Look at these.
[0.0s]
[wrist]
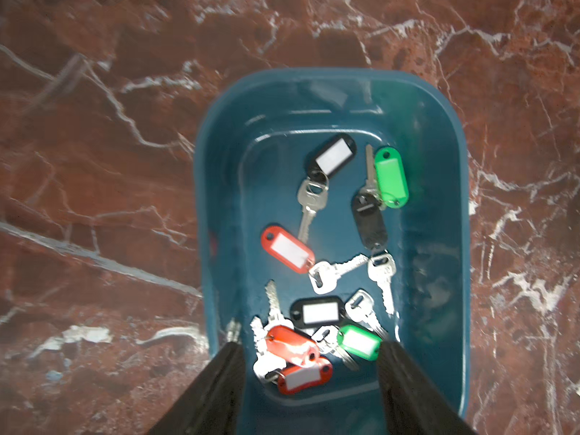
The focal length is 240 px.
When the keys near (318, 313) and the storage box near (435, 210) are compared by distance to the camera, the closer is the storage box.
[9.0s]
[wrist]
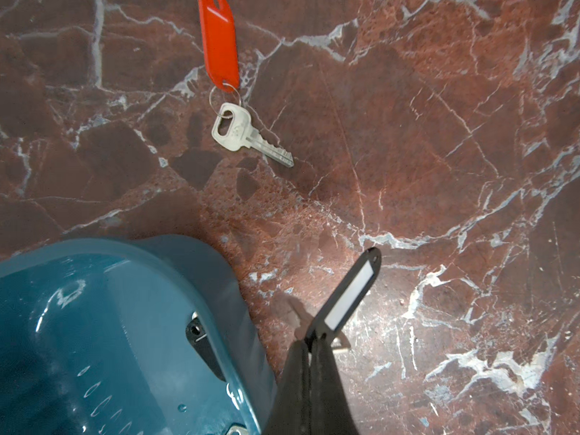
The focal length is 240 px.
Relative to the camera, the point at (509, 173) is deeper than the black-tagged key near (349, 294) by 5 cm.
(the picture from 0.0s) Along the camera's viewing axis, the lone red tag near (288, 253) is 20 cm out.
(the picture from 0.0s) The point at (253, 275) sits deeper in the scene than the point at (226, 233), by 3 cm.
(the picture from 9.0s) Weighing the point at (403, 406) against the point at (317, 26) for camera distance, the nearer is the point at (317, 26).
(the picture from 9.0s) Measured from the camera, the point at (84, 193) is 17 cm away.
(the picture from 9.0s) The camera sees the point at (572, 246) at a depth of 15 cm.
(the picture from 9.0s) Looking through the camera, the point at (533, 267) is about 15 cm away.
